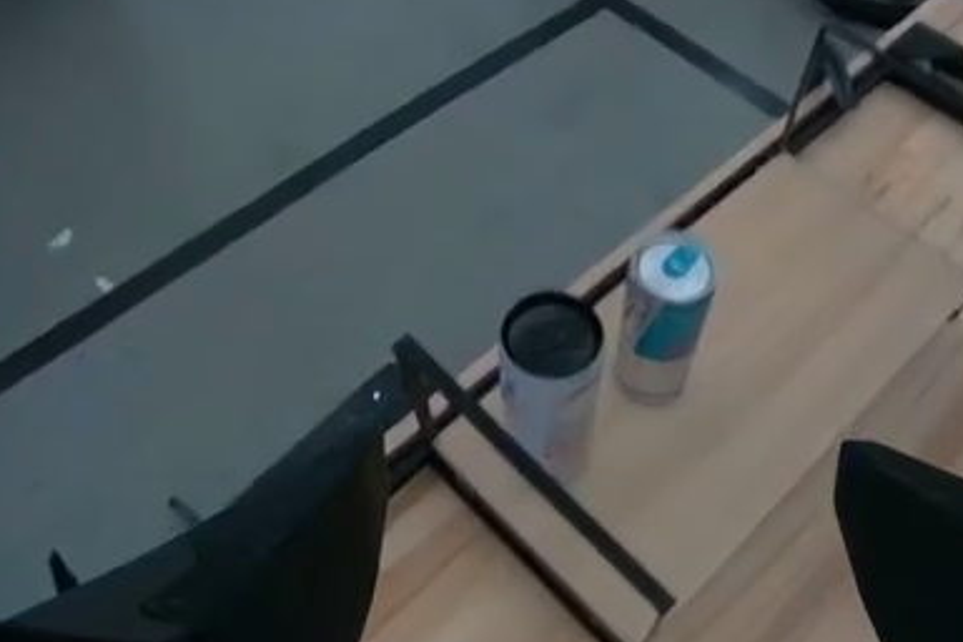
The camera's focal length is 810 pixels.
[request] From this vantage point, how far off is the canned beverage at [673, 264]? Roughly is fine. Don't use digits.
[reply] forty-eight centimetres
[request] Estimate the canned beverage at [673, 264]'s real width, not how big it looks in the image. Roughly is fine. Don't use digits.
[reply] five centimetres
